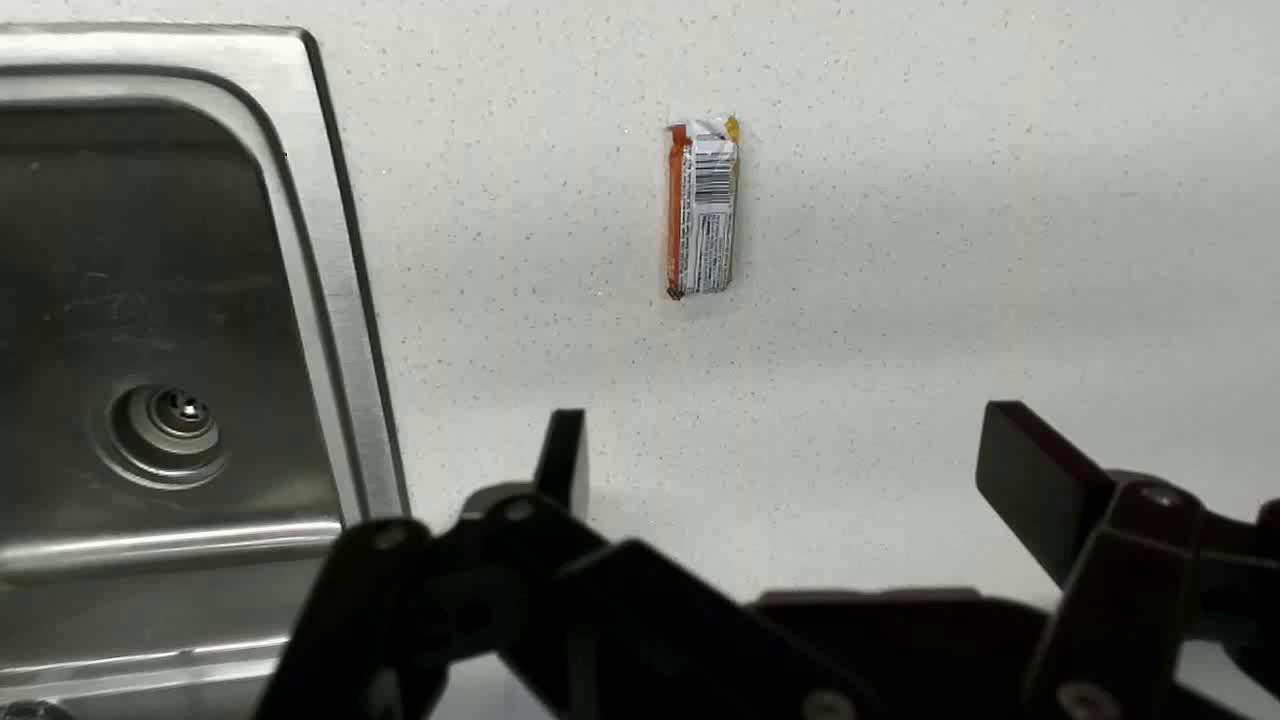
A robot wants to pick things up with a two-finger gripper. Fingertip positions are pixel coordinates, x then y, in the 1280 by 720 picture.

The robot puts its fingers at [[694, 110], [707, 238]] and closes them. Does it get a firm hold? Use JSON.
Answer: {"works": false, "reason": "finger_hits_object"}

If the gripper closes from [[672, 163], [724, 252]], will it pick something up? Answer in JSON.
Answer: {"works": false, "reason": "too_narrow"}

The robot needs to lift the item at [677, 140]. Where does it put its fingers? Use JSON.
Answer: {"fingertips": [[652, 210], [743, 207]]}

